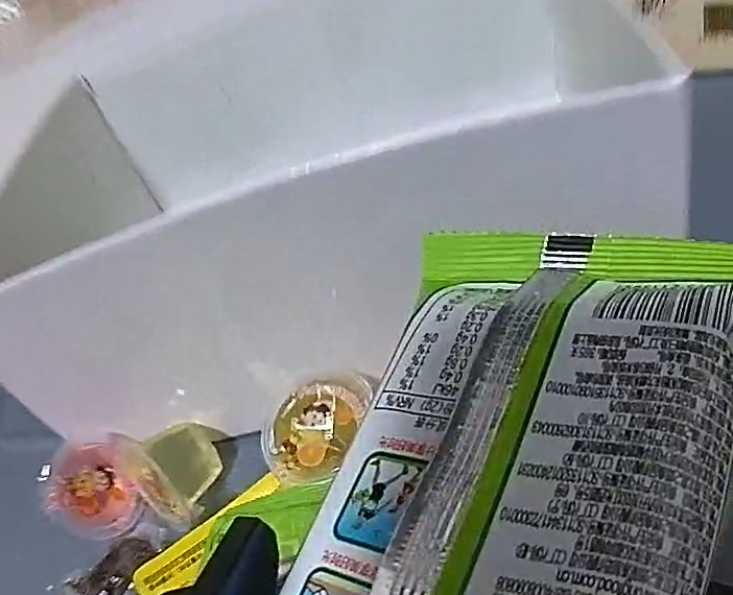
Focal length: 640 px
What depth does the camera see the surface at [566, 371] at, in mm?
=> 102
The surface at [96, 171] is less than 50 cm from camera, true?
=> Yes.
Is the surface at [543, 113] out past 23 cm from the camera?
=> No.
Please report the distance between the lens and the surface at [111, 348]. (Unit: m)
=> 0.239
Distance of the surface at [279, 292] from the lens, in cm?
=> 22.4
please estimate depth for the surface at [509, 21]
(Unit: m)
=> 0.348
